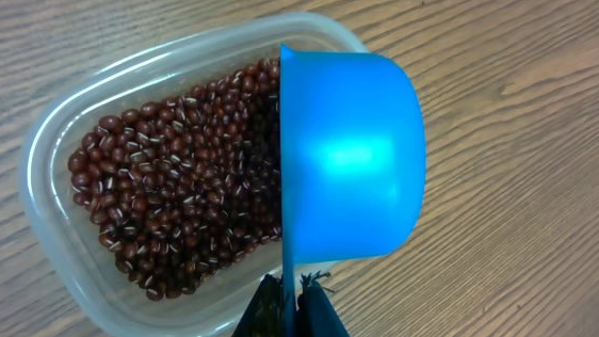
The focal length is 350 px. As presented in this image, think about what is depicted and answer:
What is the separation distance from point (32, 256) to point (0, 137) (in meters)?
0.064

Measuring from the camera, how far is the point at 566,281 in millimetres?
334

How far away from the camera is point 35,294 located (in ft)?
0.591

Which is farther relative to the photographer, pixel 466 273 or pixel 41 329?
pixel 466 273

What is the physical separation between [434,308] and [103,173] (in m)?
0.256

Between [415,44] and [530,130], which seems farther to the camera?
[530,130]

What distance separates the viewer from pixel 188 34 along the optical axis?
20.8 cm

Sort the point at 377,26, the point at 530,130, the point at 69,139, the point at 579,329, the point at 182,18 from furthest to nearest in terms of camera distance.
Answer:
the point at 579,329 > the point at 530,130 > the point at 377,26 > the point at 182,18 > the point at 69,139

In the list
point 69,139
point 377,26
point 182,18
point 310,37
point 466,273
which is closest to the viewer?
point 69,139

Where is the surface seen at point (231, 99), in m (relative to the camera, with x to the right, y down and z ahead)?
(-0.034, -0.035, 0.175)

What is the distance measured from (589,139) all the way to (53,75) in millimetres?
457

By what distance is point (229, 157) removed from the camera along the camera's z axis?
0.176m

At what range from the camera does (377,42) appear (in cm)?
25.7

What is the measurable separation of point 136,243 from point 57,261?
36 mm

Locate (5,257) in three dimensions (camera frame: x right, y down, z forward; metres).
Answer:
(-0.151, 0.046, 0.176)

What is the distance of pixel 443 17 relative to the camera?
0.280 metres

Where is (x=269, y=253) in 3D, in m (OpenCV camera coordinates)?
(-0.016, 0.045, 0.184)

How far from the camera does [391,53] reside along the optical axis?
0.856ft

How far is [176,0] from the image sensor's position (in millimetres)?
206

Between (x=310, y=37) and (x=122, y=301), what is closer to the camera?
(x=122, y=301)

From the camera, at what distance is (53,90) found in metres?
0.183

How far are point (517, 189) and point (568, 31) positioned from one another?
0.556 ft

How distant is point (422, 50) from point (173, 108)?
0.200 m
